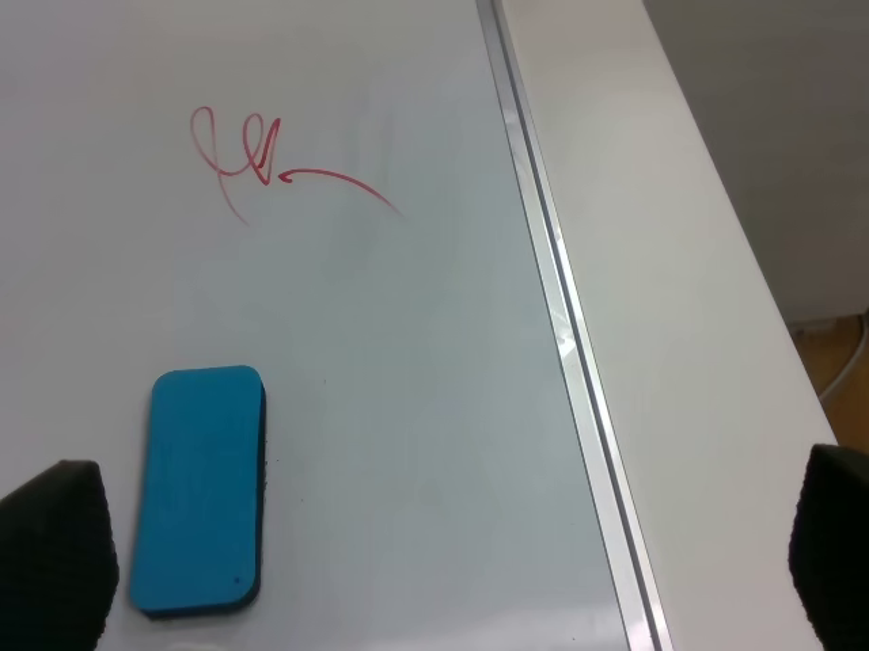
Can you tell how far the eraser near (198, 490) is from the camera?
a) 38.8 centimetres
b) 82.0 centimetres
c) 366.7 centimetres
d) 173.4 centimetres
a
Can you tell how far the notes near (265, 163) is from the camera?
a) 53.0 centimetres
b) 110.3 centimetres
c) 25.4 centimetres
a
What left-right shift would put the TCP in line with the eraser near (198, 490)?
a) left by 11.3 centimetres
b) right by 11.3 centimetres
a
